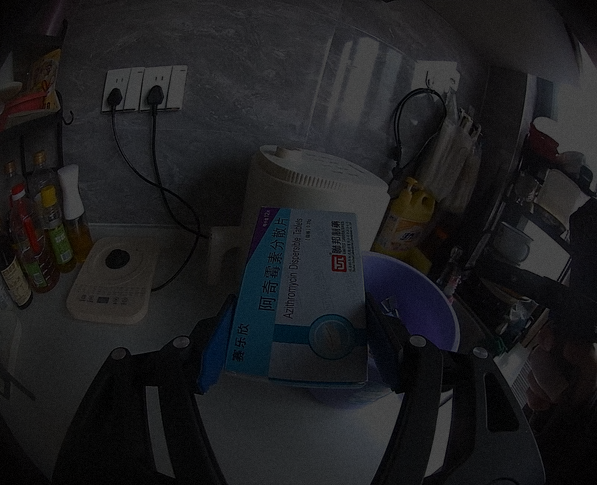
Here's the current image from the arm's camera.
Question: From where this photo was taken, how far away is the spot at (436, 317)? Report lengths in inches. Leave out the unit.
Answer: 10.1

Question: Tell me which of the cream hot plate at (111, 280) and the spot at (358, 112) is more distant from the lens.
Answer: spot at (358, 112)

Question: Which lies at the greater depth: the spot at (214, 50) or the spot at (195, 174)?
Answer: spot at (195, 174)

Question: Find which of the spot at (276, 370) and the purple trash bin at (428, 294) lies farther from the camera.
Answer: purple trash bin at (428, 294)

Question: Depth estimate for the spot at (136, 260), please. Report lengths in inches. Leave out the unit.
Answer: 14.5

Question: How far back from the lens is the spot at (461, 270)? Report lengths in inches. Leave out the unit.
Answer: 23.3

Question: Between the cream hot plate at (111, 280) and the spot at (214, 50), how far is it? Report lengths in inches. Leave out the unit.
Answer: 17.9

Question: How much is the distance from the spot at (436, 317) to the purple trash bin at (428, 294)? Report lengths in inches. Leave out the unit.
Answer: 1.4

